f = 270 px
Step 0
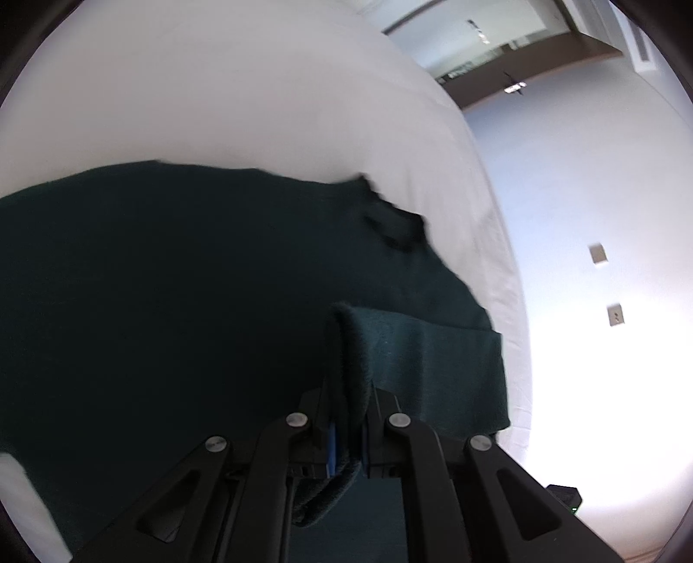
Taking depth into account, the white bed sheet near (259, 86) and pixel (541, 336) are 142.0 cm apart.
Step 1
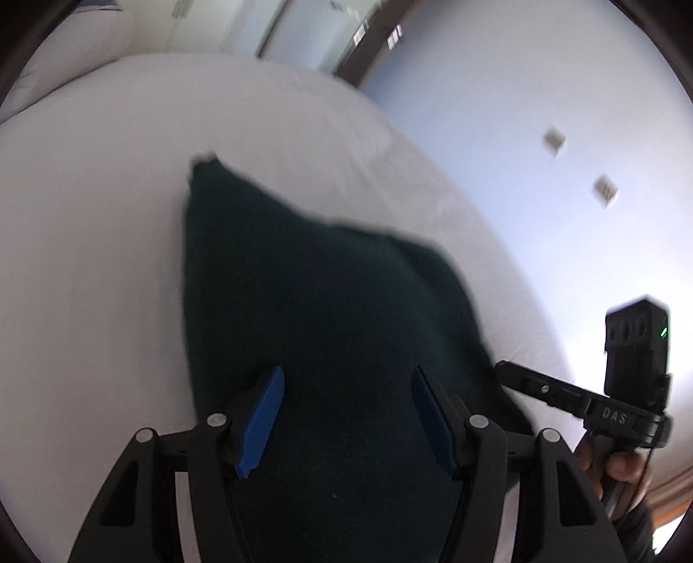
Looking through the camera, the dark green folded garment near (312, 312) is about 14.1 cm away.
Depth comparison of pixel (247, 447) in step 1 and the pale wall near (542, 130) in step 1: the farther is the pale wall near (542, 130) in step 1.
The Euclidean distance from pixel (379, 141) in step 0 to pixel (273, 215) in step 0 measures 20.3 cm.
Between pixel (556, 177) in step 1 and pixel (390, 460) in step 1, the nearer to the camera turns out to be pixel (390, 460) in step 1.
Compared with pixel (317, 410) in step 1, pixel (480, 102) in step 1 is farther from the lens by 84.1 cm.
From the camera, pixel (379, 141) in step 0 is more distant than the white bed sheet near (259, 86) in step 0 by 10.5 cm.
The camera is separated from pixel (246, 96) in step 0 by 16.2 cm.
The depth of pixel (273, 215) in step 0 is 15.5 cm.
